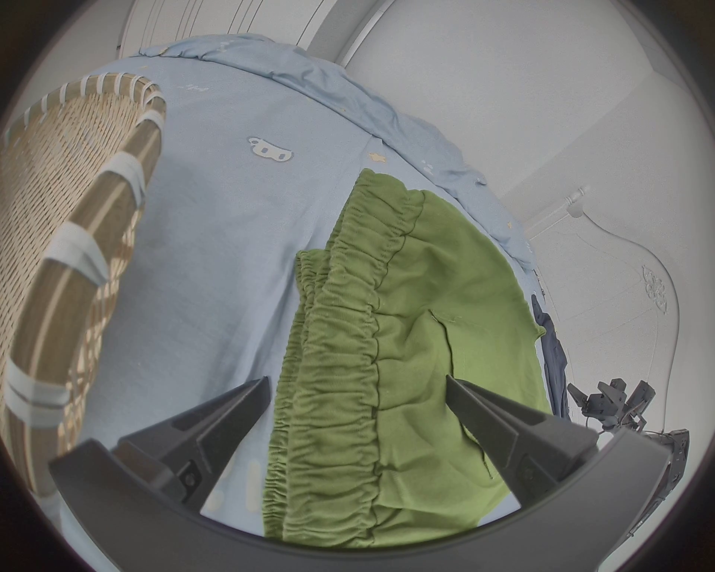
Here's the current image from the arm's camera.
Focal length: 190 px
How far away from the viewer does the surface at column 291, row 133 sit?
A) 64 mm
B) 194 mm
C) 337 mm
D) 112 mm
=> B) 194 mm
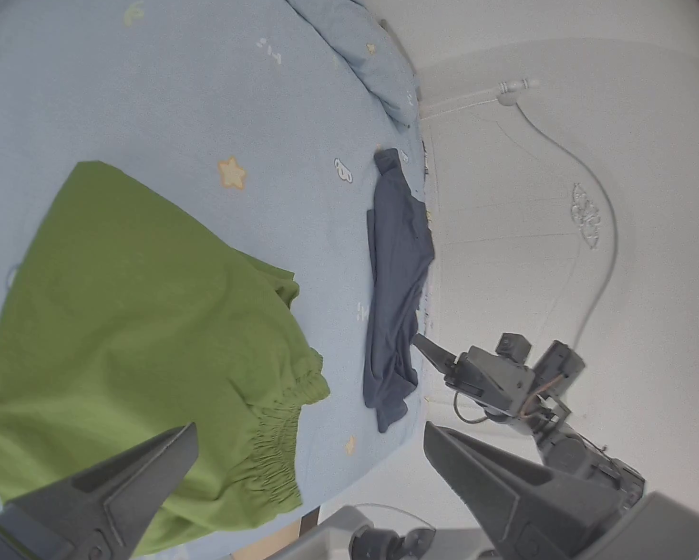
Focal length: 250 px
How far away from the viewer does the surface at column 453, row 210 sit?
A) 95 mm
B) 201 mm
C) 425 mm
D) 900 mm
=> D) 900 mm
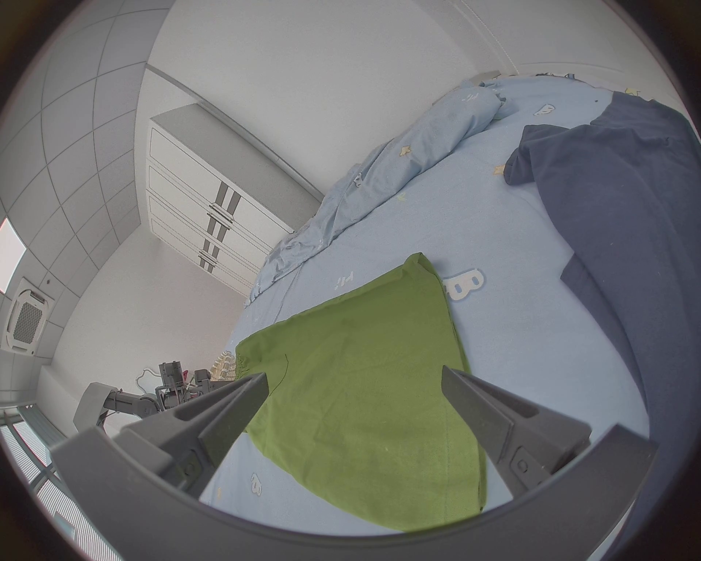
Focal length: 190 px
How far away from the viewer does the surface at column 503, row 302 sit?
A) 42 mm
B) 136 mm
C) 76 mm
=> B) 136 mm
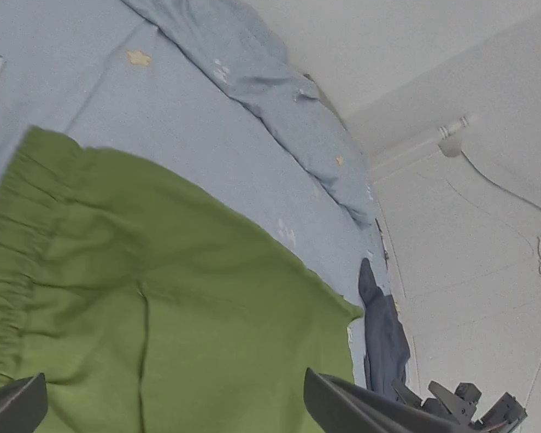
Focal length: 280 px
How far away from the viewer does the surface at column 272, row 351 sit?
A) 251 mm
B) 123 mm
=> A) 251 mm
